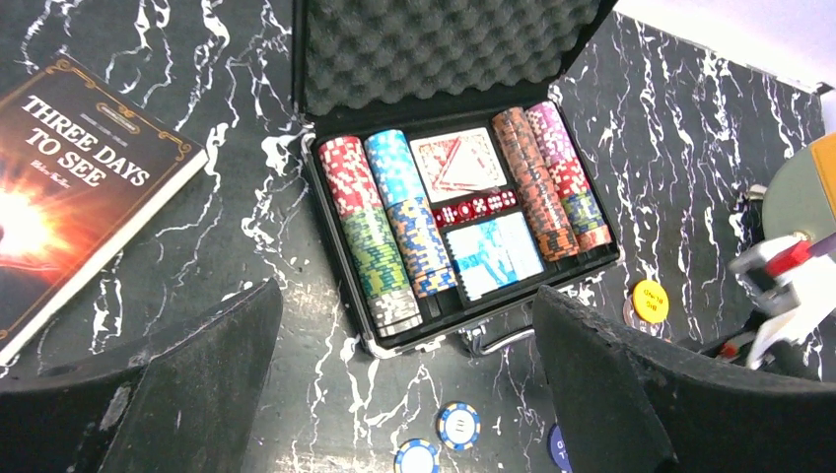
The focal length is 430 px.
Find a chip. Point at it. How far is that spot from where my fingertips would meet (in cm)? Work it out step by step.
Where the fingertips would meet: pixel (403, 291), depth ≈ 14.9 cm
Chip: pixel (456, 426), depth ≈ 38.2 cm
Ahead = object depth - fingertip depth = 38.2 - 14.9 = 23.3 cm
Right of the fingertips ≈ 4.4 cm
Down from the fingertips ≈ 14.9 cm
Straight-line distance = √(ahead² + right² + down²) = √(23.3² + 4.4² + 14.9²) = 28.0 cm
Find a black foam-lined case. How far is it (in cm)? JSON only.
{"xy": [416, 66], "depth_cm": 37.8}
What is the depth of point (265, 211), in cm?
38.1
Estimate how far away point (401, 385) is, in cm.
38.1
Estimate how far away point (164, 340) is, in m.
0.09
